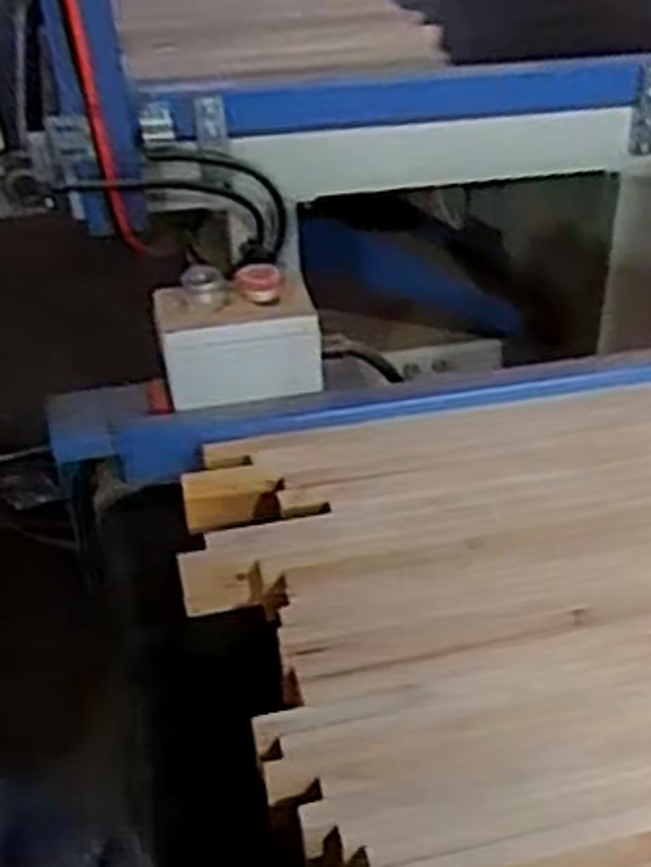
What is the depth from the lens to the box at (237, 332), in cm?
91.0
